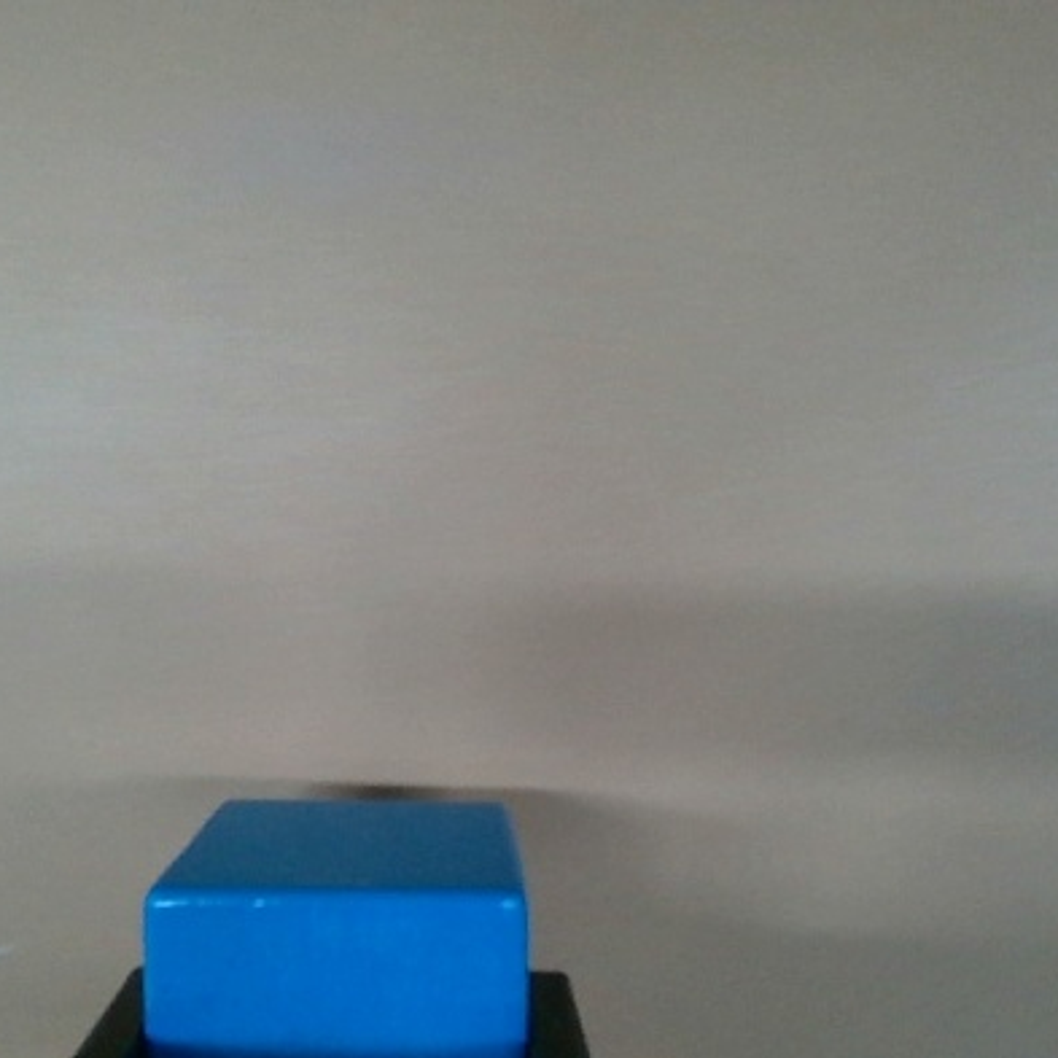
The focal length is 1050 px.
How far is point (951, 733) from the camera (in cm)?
18.5
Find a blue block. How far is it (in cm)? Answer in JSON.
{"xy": [337, 981], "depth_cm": 13.2}
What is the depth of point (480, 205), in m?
0.18
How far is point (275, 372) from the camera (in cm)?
18.9
